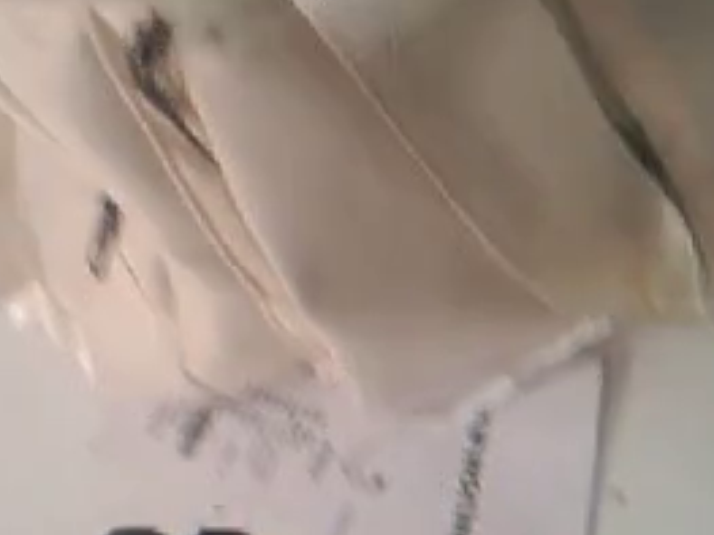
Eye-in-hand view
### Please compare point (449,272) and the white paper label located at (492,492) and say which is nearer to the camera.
Point (449,272).

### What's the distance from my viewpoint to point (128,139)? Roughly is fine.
11 inches.

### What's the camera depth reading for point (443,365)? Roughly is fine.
12 inches.

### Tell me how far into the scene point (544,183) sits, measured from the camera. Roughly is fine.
11 inches.

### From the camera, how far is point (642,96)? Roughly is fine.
11 inches.

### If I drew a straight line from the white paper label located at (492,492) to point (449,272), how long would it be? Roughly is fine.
3 inches.

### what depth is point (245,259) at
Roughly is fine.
12 inches.

